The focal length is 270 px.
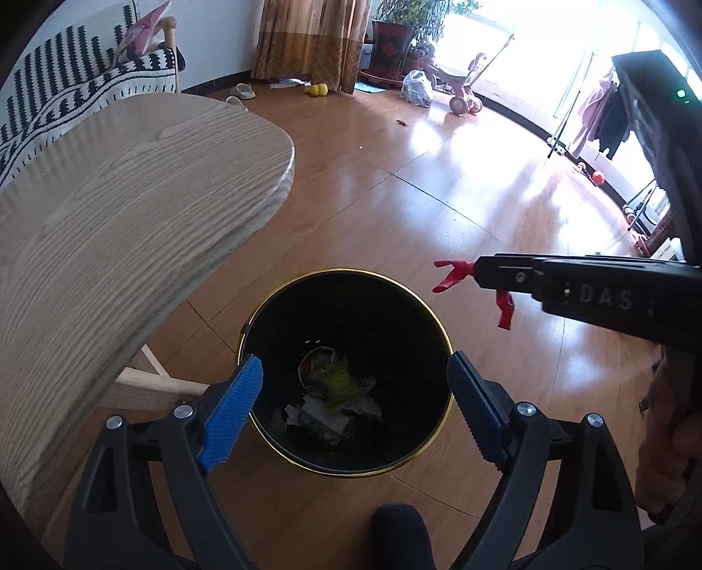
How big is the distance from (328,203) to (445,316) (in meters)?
0.48

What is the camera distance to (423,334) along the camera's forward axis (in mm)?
344

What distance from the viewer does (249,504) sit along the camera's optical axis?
34.2 cm

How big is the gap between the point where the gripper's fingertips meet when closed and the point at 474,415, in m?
0.07

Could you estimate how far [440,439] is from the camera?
1.526 feet

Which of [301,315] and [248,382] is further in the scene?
[301,315]

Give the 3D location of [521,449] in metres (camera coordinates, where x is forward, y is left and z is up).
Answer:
(0.051, -0.045, -0.043)

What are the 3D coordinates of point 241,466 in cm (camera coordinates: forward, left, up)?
(38.4, 20.2, -33.2)

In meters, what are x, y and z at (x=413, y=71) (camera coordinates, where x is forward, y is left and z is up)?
(1.549, -0.473, 1.642)

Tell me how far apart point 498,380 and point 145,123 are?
0.79 metres

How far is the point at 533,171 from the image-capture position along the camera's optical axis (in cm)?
134.9

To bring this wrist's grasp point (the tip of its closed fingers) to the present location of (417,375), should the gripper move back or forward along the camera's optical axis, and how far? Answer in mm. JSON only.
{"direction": "forward", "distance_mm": 236}

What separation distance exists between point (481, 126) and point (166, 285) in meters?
2.24

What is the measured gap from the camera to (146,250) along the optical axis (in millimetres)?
99

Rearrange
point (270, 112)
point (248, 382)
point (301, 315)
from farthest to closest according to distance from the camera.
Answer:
point (270, 112) > point (301, 315) > point (248, 382)

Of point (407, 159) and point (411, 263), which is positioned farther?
point (407, 159)

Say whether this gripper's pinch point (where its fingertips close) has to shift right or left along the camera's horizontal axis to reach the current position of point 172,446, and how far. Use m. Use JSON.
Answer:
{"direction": "left", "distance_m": 0.048}

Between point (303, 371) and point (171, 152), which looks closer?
point (171, 152)

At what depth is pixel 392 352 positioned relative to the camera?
0.42m

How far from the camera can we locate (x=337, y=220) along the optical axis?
763mm

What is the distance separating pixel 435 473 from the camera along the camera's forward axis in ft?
1.39

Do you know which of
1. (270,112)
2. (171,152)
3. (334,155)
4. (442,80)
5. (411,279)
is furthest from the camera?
(442,80)

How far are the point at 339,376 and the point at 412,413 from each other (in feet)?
0.49

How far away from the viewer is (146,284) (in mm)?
90

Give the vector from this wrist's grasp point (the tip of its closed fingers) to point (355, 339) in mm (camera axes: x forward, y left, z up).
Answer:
(326, -7, -57)

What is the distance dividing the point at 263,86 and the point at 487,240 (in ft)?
6.01

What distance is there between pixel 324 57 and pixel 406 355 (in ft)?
6.10
